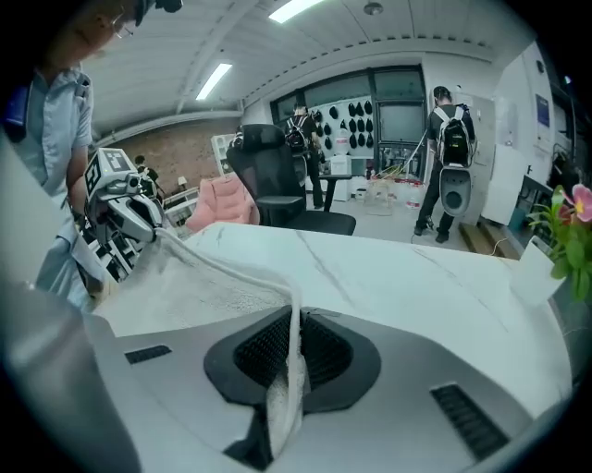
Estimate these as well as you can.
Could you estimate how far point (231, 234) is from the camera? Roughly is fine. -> 27cm
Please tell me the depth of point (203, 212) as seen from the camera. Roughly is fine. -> 124cm
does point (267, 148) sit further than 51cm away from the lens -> yep
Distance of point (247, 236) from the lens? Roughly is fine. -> 26cm
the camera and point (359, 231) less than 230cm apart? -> yep
